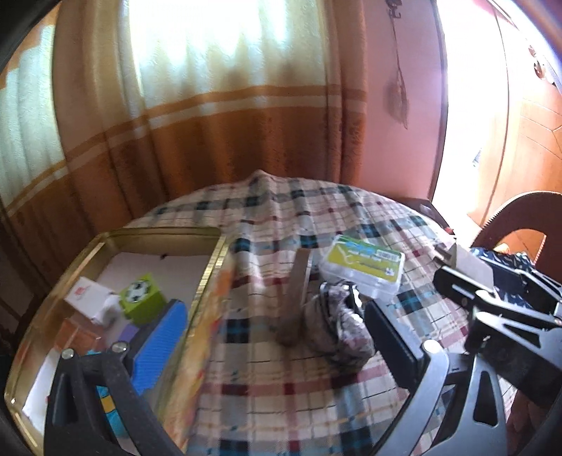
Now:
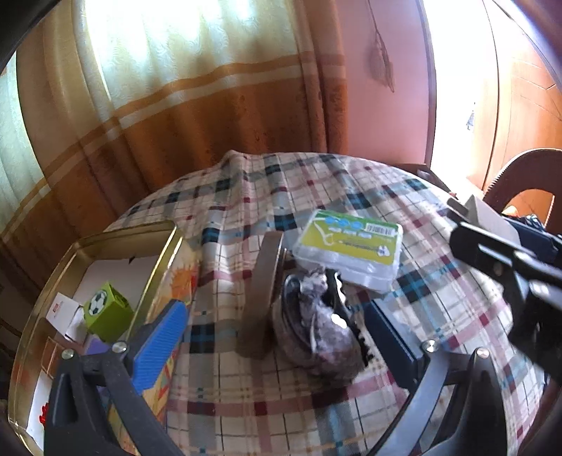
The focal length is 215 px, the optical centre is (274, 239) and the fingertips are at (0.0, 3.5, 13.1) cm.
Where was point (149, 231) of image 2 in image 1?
[192, 234]
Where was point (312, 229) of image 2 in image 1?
[335, 250]
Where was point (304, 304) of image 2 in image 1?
[332, 304]
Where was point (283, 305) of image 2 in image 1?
[318, 304]
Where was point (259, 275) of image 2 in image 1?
[294, 282]
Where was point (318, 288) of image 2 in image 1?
[342, 294]
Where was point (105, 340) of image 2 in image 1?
[138, 326]
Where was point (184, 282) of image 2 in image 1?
[224, 282]
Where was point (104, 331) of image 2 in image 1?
[140, 318]
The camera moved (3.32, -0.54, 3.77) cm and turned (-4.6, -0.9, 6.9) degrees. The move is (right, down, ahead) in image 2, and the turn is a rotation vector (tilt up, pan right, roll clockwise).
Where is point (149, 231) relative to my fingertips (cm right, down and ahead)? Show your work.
Match in image 1: (192, 234)
Lens distortion: too large to triangulate
Estimated depth: about 17.9 cm
Right of the camera: about -11.9 cm
Down from the camera: about -0.8 cm
From the fingertips = (right, down, depth) - fingertips = (-11.9, -0.8, 17.9) - (0.0, 3.5, 13.1) = (-11.9, -4.3, 4.8) cm
Between the fingers? no
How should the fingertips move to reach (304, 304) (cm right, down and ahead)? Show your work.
Match in image 1: (332, 304)
Lens distortion: too large to triangulate
Estimated depth: about 11.4 cm
Right of the camera = (x - centre x) * depth / focal length = (304 - 274) * 11.4 / 215 = 1.6 cm
Down from the camera = (y - centre y) * depth / focal length = (304 - 239) * 11.4 / 215 = 3.4 cm
From the fingertips = (right, down, depth) - fingertips = (1.6, 3.4, 11.4) - (0.0, 3.5, 13.1) = (1.6, -0.1, -1.7) cm
Between the fingers? yes
